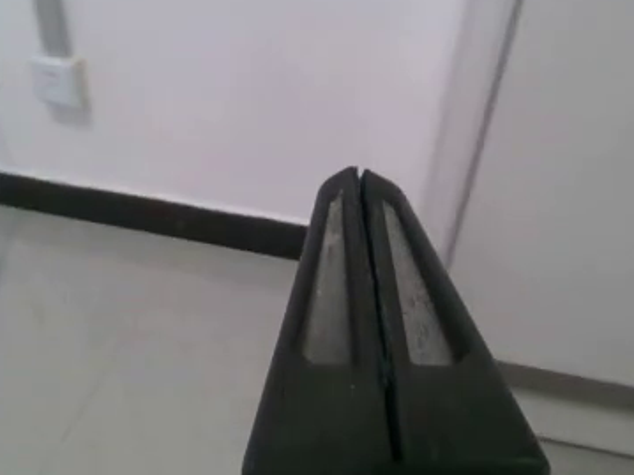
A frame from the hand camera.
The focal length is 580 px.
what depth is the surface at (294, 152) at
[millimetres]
779 millimetres
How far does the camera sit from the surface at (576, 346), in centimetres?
59.8 centimetres
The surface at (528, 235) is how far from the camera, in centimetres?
51.9 centimetres
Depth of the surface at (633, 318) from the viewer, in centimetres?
56.3 centimetres
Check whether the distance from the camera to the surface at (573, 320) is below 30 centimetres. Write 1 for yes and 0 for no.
0
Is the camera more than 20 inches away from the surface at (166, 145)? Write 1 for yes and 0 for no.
1
